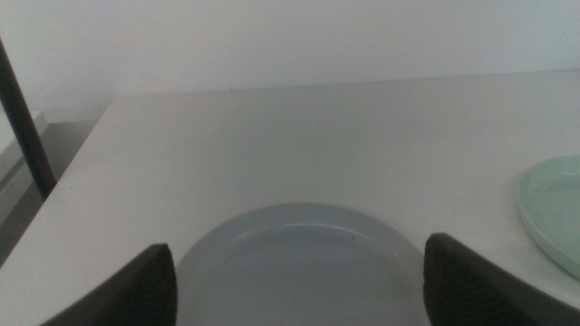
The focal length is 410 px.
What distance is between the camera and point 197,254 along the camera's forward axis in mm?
312

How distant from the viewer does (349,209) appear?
34.6 cm

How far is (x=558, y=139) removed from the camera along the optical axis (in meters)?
0.465

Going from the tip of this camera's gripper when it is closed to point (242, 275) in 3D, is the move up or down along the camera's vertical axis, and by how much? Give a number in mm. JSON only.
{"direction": "down", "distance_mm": 54}

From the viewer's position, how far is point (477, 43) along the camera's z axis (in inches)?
23.69

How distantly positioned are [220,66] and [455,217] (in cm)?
39.3

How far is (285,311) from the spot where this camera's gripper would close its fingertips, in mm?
174

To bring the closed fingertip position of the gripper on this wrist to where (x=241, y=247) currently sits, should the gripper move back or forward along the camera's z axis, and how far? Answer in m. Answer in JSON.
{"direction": "forward", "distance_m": 0.213}

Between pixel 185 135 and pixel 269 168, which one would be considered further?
pixel 185 135

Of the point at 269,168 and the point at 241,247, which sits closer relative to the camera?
the point at 241,247

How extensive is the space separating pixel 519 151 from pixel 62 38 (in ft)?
1.949

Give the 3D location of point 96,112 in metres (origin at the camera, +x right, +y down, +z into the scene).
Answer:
(-0.300, -0.080, 0.625)

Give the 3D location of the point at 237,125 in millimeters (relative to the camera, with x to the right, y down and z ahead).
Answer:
(-73, -51, 528)

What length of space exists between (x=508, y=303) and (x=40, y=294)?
1.061 feet

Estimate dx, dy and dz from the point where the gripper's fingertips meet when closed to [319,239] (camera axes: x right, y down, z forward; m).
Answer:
(0.017, 0.033, 0.219)

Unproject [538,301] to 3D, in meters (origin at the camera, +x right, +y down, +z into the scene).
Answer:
(0.047, 0.026, 0.079)

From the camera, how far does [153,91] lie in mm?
612

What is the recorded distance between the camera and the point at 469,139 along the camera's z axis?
47.3cm

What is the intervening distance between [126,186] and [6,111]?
0.127 meters

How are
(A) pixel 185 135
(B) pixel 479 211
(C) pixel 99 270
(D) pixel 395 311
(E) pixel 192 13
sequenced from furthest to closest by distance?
(E) pixel 192 13 → (A) pixel 185 135 → (B) pixel 479 211 → (C) pixel 99 270 → (D) pixel 395 311

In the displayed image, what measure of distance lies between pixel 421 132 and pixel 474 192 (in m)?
0.125

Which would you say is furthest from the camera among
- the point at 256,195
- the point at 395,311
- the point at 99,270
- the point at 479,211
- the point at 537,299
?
the point at 256,195

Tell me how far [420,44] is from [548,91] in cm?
19.0

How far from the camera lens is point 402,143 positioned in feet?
1.543

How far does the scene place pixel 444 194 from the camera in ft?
1.265

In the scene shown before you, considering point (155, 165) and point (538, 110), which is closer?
point (155, 165)

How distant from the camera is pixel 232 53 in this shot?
587 millimetres
